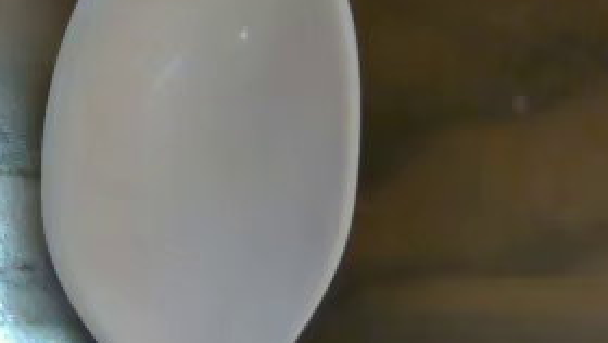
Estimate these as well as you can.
How far away from the viewer does pixel <16, 172> sit (centimetres)?
Answer:
7.7 cm
How far does pixel <485, 341> lie from the point of view of this shot (centimetres)?
Answer:
9.4 cm
How much distance lies between pixel <485, 341> and pixel <396, 74>, point to point (centimetres)?
Answer:
3.8 cm
More than 20 cm between the camera and pixel <279, 287>?
Answer:
no
Compute the depth of pixel <396, 74> in camera coordinates. Answer in centimetres.
Answer:
8.0 cm
Report the depth value at pixel <467, 291>. Answer in centimetres.
Answer:
9.1 cm
distance camera pixel <276, 222>
Answer in centimetres.
Answer:
8.1 cm
